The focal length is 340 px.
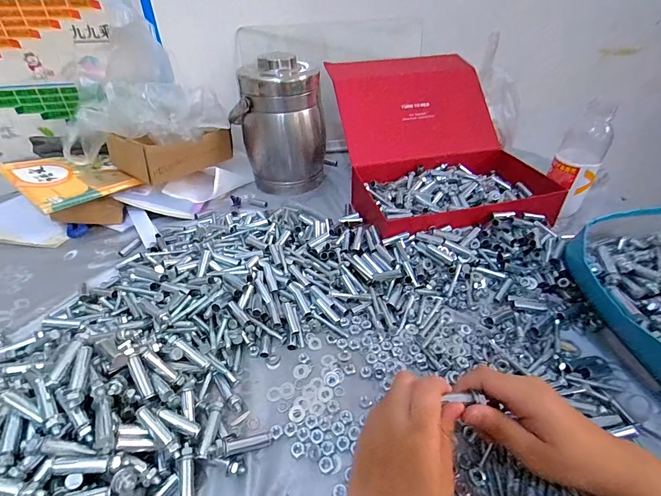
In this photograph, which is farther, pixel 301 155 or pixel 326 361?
pixel 301 155

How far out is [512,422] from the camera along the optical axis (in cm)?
25.5

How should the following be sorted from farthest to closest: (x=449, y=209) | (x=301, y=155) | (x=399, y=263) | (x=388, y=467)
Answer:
(x=301, y=155) > (x=449, y=209) > (x=399, y=263) > (x=388, y=467)

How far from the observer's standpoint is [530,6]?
803mm

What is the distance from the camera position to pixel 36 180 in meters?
0.58

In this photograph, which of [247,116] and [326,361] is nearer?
[326,361]

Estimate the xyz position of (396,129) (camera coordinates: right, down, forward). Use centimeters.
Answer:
(12.6, -22.6, 65.5)

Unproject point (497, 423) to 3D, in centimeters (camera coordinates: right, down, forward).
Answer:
(12.3, 12.9, 25.3)

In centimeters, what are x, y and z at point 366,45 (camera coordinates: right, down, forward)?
(8.8, -49.2, 83.5)

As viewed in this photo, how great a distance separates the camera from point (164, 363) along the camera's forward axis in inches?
13.65

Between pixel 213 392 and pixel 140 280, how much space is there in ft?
0.61

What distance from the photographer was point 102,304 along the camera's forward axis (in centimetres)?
44.4

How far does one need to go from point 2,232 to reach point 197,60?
0.48 metres

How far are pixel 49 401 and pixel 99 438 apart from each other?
0.06m

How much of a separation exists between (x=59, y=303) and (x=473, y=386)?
52.6 cm

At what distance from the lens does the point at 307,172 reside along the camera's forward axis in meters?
0.70

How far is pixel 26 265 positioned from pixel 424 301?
2.030 feet

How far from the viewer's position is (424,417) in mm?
237

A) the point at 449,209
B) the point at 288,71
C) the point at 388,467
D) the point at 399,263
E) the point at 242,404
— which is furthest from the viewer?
the point at 288,71

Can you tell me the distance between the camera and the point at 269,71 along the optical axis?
23.46 inches

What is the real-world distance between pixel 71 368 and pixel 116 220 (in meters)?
0.38

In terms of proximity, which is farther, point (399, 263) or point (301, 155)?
point (301, 155)

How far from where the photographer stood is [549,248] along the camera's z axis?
0.48 meters
